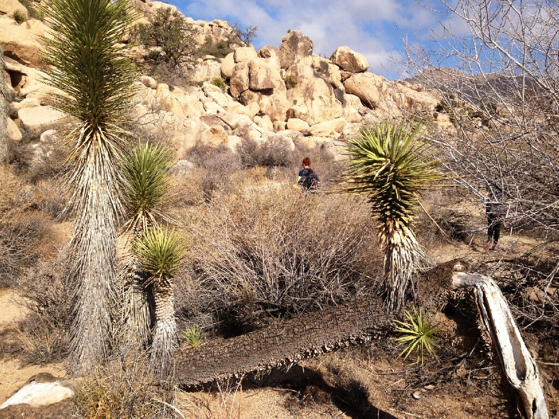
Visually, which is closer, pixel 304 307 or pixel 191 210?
pixel 304 307

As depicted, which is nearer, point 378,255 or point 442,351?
point 442,351

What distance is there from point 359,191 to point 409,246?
0.63 m

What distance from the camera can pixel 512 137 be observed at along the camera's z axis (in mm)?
3469

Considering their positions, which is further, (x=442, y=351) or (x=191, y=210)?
(x=191, y=210)

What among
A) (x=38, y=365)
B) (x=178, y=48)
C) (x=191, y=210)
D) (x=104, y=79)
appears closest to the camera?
(x=104, y=79)

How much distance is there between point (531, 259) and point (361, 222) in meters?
2.50

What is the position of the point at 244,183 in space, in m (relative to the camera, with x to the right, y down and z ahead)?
(-0.86, -0.64, 9.01)

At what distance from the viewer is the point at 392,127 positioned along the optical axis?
3.32 meters

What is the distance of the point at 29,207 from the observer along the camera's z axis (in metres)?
9.86

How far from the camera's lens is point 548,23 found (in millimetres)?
3662

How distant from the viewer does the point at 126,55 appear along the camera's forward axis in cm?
445

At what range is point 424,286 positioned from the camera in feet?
9.86

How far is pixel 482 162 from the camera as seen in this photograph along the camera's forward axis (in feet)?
13.1

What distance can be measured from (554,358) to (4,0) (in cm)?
3069

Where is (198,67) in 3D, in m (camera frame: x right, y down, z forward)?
(-6.44, -11.33, 28.98)

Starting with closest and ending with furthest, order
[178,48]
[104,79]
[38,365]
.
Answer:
[104,79] → [38,365] → [178,48]

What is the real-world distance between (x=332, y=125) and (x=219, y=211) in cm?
2033

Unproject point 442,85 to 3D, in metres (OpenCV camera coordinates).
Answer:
(2.02, -1.54, 4.50)

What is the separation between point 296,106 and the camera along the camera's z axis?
27625 millimetres

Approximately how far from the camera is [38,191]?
1094 centimetres

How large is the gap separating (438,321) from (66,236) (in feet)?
30.8

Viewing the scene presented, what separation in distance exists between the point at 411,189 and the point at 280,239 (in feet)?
9.35
